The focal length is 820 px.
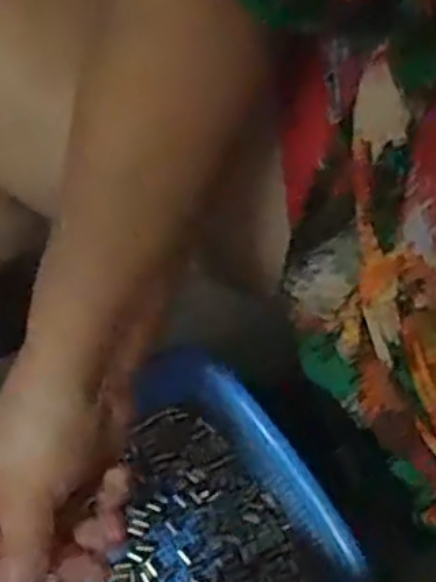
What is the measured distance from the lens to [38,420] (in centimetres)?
34.9

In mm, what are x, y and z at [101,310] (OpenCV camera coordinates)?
(-52, 9, 369)

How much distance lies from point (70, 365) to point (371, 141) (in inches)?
8.09

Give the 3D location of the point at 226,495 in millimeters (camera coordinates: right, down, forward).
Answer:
(6, 128, 502)

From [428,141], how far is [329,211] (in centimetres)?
12.2

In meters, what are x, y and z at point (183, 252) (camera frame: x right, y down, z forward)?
(-0.016, -0.017, 0.393)

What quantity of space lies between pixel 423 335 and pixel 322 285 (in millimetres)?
81

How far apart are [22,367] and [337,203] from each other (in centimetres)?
20.3

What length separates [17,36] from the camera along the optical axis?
473mm

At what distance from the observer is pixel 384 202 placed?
449 millimetres

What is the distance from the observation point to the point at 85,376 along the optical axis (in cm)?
36.0

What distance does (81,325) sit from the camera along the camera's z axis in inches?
14.32

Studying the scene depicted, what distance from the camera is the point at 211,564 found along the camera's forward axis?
48.7 cm

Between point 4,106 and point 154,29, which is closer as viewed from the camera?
point 154,29

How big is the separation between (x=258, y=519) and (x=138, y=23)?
0.288 metres

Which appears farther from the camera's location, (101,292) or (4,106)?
(4,106)

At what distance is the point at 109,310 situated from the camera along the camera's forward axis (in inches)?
14.60

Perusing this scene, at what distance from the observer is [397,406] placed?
19.54 inches

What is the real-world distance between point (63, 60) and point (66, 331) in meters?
0.206

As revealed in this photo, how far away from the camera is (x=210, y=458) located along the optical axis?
50.8 centimetres
